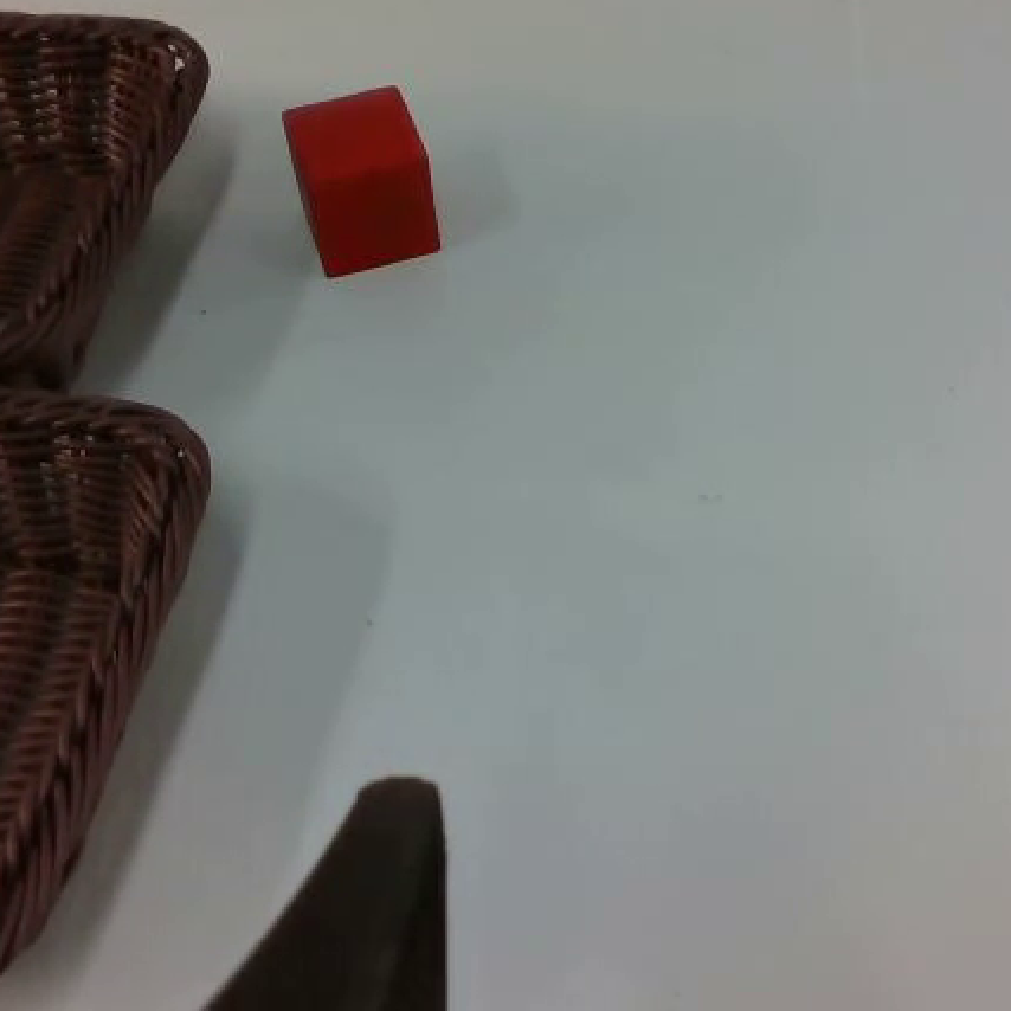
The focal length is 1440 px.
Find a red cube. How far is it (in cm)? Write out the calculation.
Position in the image: (358, 152)
Opposite edges: (345, 98), (386, 263)
Size in pixels = √((386 − 345)² + (263 − 98)²) = 170 px
True size ≈ 6.7 cm
Distance = focal length × true size ÷ size in pixels = 1440 × 6.7 ÷ 170 = 56.8 cm
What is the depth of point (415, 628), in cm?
46.9
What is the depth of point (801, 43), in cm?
66.1
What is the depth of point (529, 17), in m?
0.693
